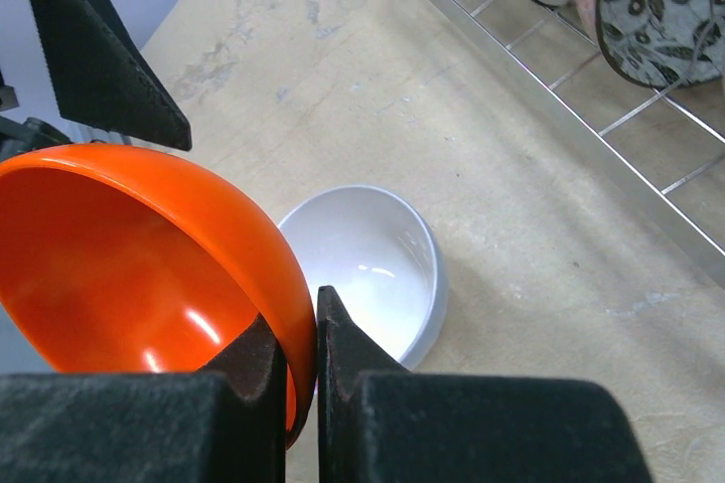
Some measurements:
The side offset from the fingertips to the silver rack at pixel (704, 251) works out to 7 inches to the right.
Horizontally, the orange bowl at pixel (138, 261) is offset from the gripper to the left.
